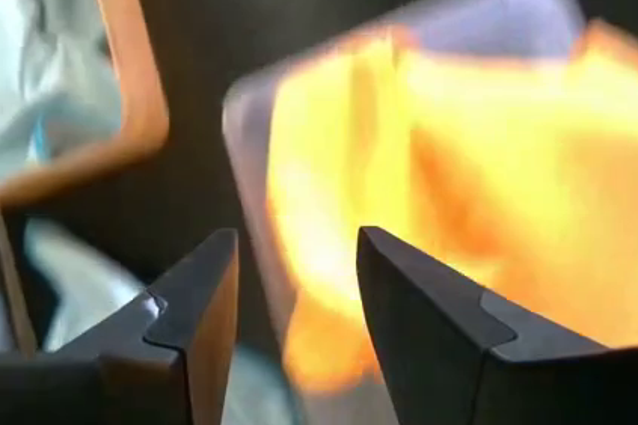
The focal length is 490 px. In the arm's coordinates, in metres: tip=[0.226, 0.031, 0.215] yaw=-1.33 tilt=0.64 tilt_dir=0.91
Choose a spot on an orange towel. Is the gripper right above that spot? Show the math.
Orange towel: at (537, 189)
Where the gripper would land: (428, 244)
Error right in the picture ≈ 0.053 m
Error up in the picture ≈ 0.022 m
Picture right, in the arm's axes = (cos(yaw), sin(yaw)) = (cos(-1.33), sin(-1.33)) = (0.238, -0.971)
Picture up, in the arm's axes = (-sin(yaw), cos(yaw)) = (0.971, 0.238)
Move = error right × picture right + error up × picture up = 0.053 × (0.238, -0.971) + 0.022 × (0.971, 0.238) = (0.034, -0.046) m
Goal = tip + move = (0.226, 0.031) + (0.034, -0.046) = (0.260, -0.015) m
Distance to move = √(0.034² + (-0.046)²) = 0.057 m
Lined up (within 0.02 m)? 0.057 ≥ 0.02, so no
